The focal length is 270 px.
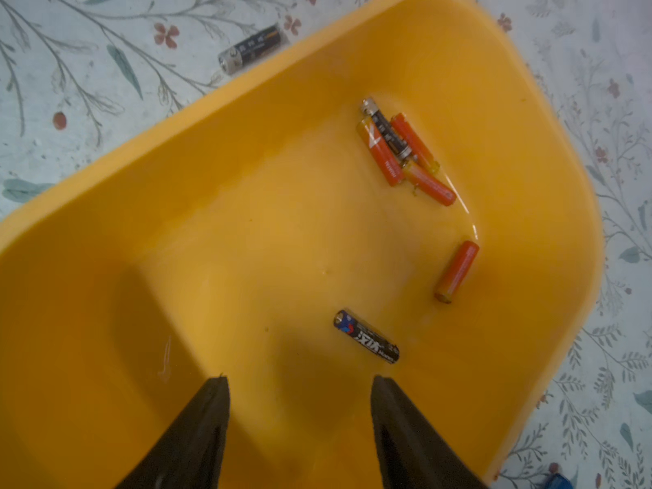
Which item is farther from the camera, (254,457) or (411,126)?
(411,126)

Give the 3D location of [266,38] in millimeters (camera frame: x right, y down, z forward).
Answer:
(-36, -113, 156)

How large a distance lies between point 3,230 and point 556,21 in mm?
417

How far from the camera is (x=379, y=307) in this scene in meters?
0.175

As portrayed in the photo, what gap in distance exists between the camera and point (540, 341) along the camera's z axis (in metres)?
0.140

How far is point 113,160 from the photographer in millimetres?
71

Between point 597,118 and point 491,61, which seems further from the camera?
point 597,118

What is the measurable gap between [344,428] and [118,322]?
129mm

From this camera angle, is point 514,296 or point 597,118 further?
point 597,118

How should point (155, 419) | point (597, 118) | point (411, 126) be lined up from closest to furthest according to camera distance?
point (155, 419) < point (411, 126) < point (597, 118)

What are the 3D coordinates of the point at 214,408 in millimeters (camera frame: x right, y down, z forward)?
(-32, 44, 76)

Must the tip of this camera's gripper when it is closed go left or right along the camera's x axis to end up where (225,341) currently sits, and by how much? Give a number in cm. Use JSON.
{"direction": "left", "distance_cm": 4.3}

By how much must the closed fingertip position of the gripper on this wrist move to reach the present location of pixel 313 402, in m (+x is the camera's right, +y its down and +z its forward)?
(0.002, 0.034, 0.060)

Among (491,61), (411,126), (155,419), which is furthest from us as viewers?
(411,126)

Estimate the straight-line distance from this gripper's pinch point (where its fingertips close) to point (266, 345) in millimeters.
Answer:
55

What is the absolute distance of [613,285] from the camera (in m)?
0.272

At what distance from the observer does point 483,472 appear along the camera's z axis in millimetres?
110

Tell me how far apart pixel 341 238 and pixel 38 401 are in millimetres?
144

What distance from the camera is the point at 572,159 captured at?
0.154 metres

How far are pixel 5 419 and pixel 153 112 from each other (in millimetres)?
132

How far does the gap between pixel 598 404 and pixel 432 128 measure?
25.0 centimetres

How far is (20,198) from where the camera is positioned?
112mm

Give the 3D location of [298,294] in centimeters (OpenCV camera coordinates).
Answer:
(-1.6, 2.6, 15.5)

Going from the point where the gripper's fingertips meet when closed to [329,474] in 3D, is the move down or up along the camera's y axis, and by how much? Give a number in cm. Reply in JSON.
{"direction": "down", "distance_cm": 6.0}

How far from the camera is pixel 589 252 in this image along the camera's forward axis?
15.3cm

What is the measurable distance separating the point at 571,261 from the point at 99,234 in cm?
21.8

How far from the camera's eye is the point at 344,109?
0.173 meters
